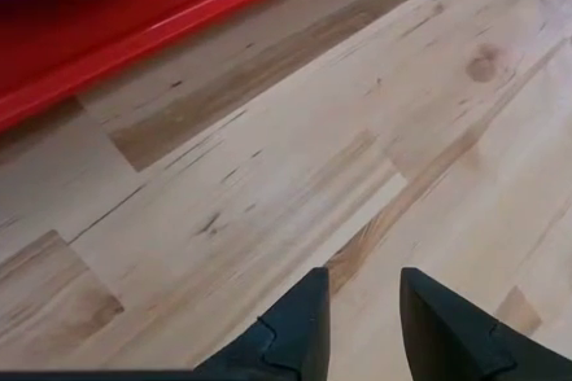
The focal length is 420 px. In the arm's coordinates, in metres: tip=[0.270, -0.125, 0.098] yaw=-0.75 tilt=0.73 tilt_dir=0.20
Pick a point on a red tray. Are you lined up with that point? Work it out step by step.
Red tray: at (9, 53)
Going straight down, the gripper lands at: (253, 301)
Gap right in the picture ≈ -0.109 m
Gap up in the picture ≈ 0.099 m
Picture right, in the arm's axes = (cos(yaw), sin(yaw)) = (cos(-0.75), sin(-0.75)) = (0.732, -0.682)
Picture up, in the arm's axes = (-sin(yaw), cos(yaw)) = (0.682, 0.732)
Move = gap right · picture right + gap up · picture up = -0.109 · (0.732, -0.682) + 0.099 · (0.682, 0.732) = (-0.012, 0.147) m
Goal = tip + move = (0.270, -0.125) + (-0.012, 0.147) = (0.258, 0.022) m
Distance to move = √((-0.012)² + 0.147²) = 0.147 m
Lined up (within 0.02 m)? 0.147 ≥ 0.02, so no
